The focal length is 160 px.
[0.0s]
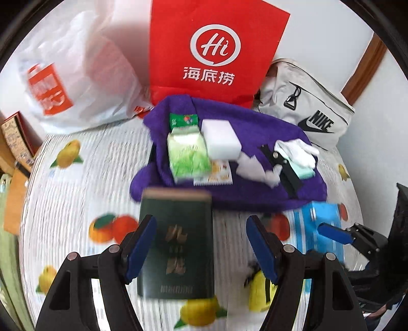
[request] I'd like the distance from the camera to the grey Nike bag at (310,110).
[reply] That's 11.5 inches.
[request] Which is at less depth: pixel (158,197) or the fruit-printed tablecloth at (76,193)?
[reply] Should be pixel (158,197).
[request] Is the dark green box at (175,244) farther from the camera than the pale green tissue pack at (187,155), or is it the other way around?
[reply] Looks like the pale green tissue pack.
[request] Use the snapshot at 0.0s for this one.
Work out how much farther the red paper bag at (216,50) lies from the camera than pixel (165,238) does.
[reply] Depth difference is 2.4 inches.
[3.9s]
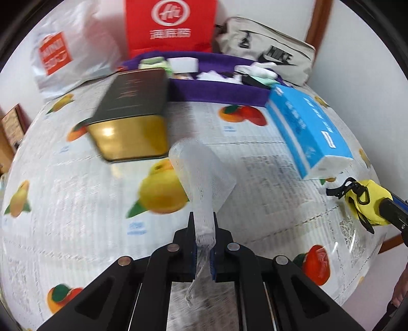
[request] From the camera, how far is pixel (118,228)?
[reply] Looks like 4.9 inches.
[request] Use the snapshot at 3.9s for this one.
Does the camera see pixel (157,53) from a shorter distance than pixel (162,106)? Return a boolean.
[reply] false
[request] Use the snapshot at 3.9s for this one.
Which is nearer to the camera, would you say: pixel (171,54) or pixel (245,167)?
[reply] Pixel (245,167), I think.
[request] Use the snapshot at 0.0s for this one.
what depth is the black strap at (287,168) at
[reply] 10.7 inches or so.
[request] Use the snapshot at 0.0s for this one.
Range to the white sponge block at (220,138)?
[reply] I'd say 9.5 inches.
